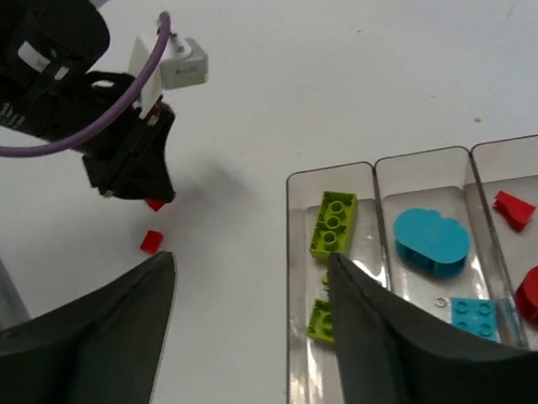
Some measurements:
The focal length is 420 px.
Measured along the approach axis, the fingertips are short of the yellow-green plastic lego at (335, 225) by 6.6 in.
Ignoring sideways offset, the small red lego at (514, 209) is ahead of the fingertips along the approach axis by 5.9 in.
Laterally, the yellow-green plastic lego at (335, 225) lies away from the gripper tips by 2.7 in right.
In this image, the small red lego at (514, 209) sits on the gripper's right.
